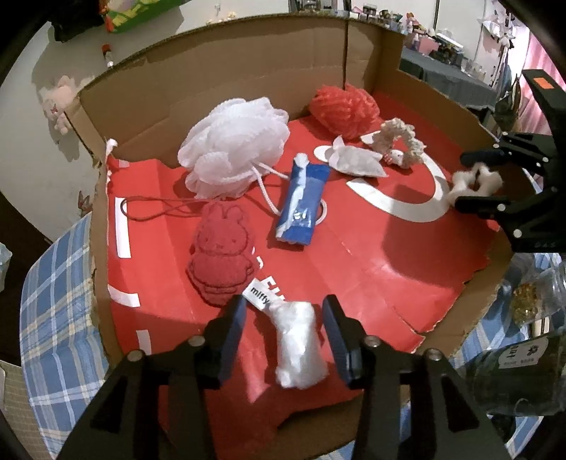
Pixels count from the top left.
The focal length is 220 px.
Where in the image do you see the red knobbly ball, and how far from the camera (in centimeters)? (Use "missing" if it's out of view.)
Answer:
(345,107), 18 centimeters
What's the z-distance of point (111,279) from the camera? Report lengths in centimeters. Just the number.
Answer:
9
cardboard box visible? Yes or no?
Answer:
yes
Tell me the distance from the viewpoint to the blue packet. Report lengths in centimeters. Just the number. (Use "missing" if it's out of view.)
Answer:
15
How far does the red bunny-shaped sponge lie from the point of view of this shot? Report lengths in centimeters. Just the number. (Use "missing" if it's out of view.)
Answer:
12
